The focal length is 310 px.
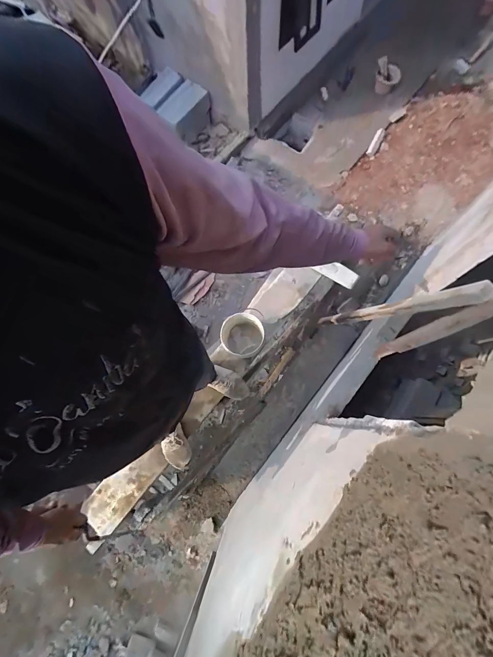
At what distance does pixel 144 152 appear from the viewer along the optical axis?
0.671ft

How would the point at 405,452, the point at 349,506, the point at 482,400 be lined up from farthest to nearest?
the point at 349,506 → the point at 405,452 → the point at 482,400

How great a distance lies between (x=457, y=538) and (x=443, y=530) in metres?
0.03

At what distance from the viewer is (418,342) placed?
150.9 centimetres

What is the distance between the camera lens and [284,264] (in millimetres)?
552

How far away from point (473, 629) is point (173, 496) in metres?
1.46

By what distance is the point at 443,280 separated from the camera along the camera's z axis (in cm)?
190.3

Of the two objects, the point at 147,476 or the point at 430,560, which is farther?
the point at 147,476

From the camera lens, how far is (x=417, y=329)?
1543 mm

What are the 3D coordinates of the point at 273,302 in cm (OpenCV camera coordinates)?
(13.9, -13.6, 162.6)

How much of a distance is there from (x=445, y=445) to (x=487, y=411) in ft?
0.31

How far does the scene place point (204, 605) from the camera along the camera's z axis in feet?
4.53

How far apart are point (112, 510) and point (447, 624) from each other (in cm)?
136.5

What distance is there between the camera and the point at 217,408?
4.802ft

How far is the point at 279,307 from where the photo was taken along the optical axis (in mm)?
1602

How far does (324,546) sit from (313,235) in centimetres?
70.5

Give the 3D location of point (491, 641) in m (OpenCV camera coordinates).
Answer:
(0.228, 0.291, 0.291)

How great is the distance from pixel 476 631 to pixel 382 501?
32.8cm

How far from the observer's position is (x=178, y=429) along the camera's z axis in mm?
1368

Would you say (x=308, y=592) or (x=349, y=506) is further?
(x=349, y=506)

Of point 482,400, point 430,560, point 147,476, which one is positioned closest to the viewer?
point 430,560

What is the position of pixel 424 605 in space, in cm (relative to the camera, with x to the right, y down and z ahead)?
(21.5, 33.5, 37.8)

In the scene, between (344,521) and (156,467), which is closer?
(344,521)
